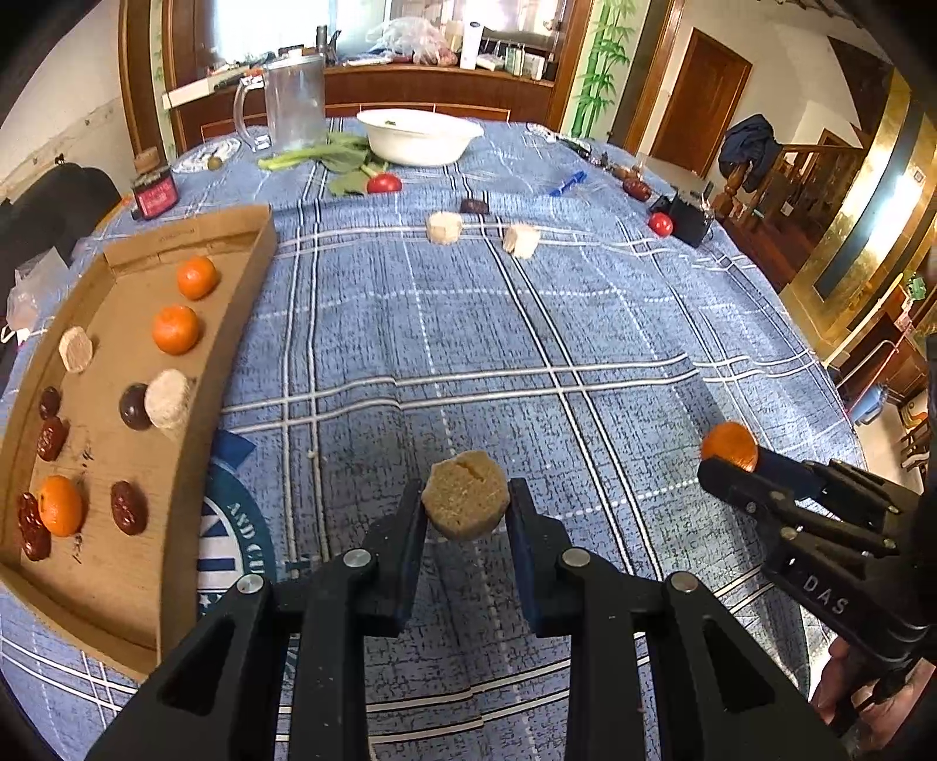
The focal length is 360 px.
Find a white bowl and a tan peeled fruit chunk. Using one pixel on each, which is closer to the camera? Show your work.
White bowl: at (402, 136), depth ~ 30.5 cm
Tan peeled fruit chunk: at (467, 487), depth ~ 10.2 cm
Depths: 10.2 < 30.5
Answer: tan peeled fruit chunk
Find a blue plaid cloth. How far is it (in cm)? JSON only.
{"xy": [587, 363], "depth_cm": 22.0}
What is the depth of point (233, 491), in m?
0.145
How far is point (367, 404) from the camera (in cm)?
17.8
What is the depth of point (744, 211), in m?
2.072
